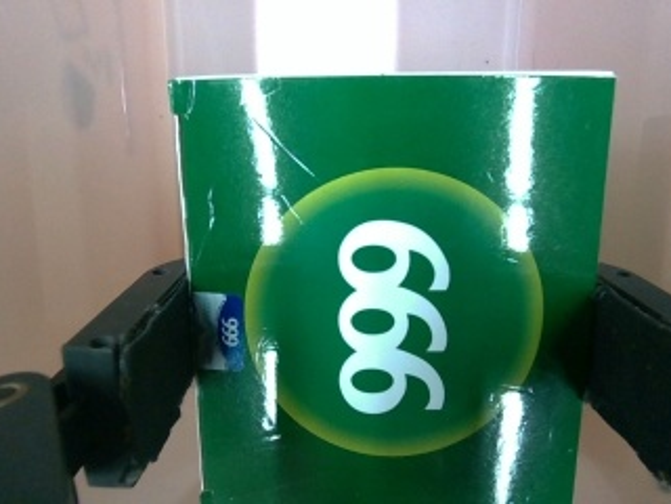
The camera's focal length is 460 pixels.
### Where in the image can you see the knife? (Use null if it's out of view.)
null

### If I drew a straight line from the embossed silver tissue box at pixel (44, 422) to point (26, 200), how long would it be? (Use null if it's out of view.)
null

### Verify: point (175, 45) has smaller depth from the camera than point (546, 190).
nope

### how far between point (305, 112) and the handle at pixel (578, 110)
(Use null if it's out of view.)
null

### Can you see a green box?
yep

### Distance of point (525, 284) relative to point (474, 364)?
approx. 1.7 centimeters

